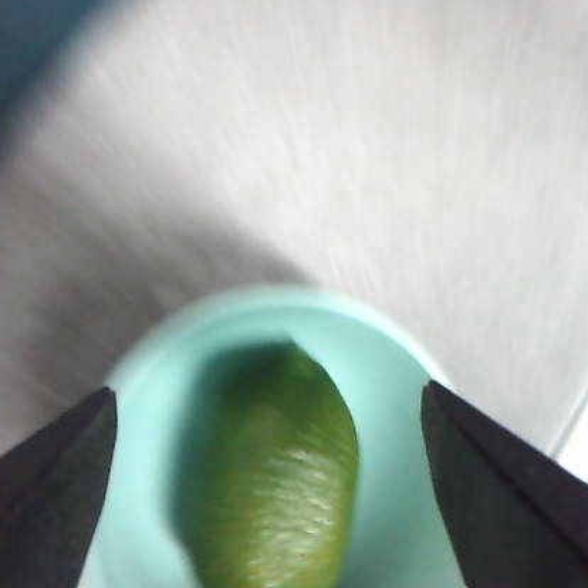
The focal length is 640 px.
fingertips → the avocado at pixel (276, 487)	0.073 meters.
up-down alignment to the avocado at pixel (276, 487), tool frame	0.058 meters down.
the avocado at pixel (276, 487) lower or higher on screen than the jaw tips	Lower.
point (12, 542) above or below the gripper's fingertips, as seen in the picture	Below.
